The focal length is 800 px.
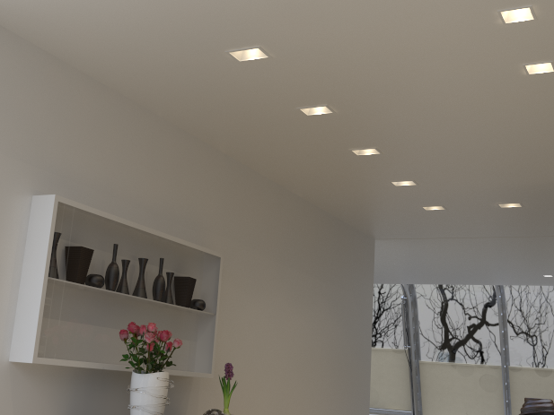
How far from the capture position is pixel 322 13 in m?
3.93

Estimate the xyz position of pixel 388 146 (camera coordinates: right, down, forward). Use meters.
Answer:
(0.83, -0.46, 6.02)

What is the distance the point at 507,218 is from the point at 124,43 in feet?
16.3

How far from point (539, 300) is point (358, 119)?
9315mm

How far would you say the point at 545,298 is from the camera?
13627mm

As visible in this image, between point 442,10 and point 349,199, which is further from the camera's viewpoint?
point 349,199

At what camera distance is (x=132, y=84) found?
16.6 feet

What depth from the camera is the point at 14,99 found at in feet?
14.2

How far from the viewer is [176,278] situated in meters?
5.46

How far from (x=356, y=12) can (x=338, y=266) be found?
4.98 meters

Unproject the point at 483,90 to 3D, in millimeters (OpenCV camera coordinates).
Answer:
(1226, -702, 4804)

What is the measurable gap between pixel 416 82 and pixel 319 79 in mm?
570

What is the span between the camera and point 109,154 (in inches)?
201

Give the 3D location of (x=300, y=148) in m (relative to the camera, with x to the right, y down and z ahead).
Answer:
(0.18, -0.46, 6.20)

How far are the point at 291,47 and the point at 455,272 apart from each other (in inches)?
317

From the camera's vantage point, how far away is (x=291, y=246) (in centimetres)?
756

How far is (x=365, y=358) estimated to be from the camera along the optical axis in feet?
30.4

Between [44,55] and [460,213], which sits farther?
[460,213]

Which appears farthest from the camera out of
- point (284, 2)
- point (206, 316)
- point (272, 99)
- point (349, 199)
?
point (349, 199)

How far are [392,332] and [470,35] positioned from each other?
1128cm

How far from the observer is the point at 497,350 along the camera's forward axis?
14.1 meters

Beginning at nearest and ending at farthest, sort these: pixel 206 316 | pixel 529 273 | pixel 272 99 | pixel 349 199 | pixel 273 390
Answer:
pixel 272 99 < pixel 206 316 < pixel 273 390 < pixel 349 199 < pixel 529 273

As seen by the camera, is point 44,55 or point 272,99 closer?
point 44,55
